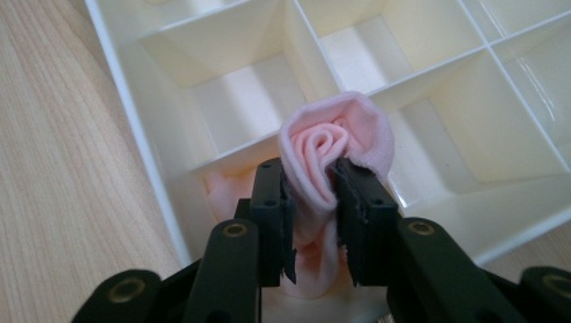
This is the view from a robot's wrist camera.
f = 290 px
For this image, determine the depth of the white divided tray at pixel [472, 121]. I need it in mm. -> 140 mm
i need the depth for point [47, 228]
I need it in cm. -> 14.7 cm
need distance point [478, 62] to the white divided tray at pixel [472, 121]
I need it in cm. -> 3.0 cm
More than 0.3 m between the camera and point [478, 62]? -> No
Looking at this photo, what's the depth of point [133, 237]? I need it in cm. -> 14.7 cm
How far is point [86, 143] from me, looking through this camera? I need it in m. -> 0.156 m
